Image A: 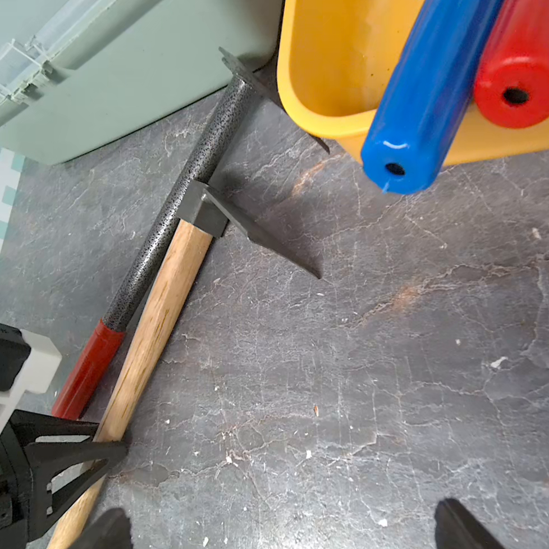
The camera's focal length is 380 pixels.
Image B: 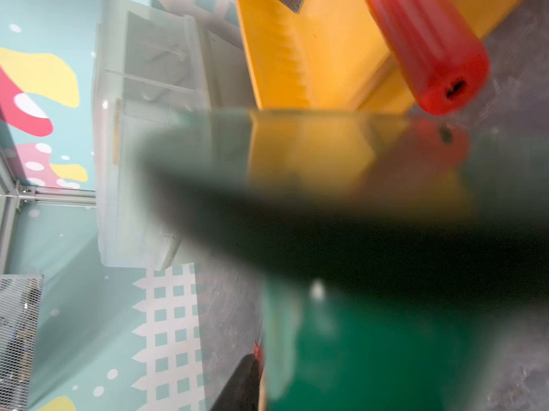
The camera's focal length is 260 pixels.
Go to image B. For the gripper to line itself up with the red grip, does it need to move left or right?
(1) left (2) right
(2)

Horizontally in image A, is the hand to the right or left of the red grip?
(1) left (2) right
(1)

